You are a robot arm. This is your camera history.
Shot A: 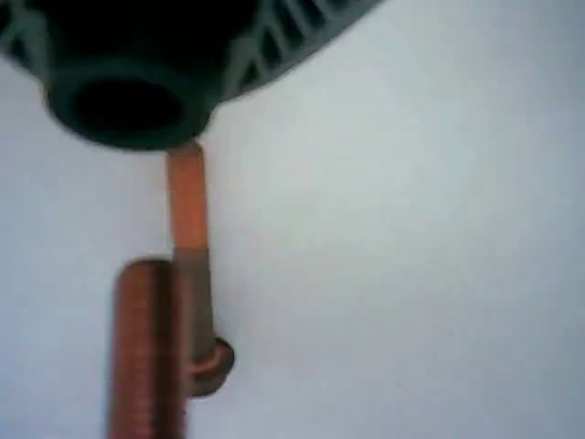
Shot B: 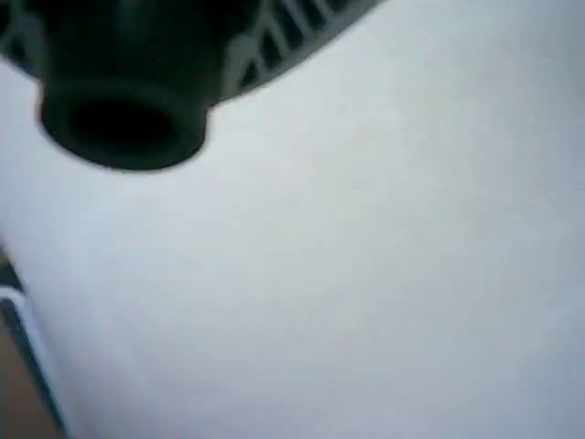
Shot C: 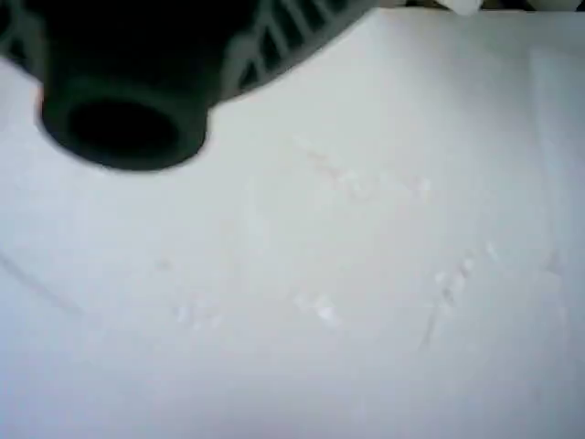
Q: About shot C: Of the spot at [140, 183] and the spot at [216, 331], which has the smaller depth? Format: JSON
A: {"result": "spot at [140, 183]"}
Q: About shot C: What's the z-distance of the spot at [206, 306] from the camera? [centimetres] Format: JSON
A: {"result_cm": 25.0}
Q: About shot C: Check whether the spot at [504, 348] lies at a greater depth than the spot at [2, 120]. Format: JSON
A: {"result": true}
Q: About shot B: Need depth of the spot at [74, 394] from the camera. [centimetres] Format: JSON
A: {"result_cm": 21.6}
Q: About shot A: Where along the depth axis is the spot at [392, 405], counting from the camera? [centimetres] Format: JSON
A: {"result_cm": 18.3}
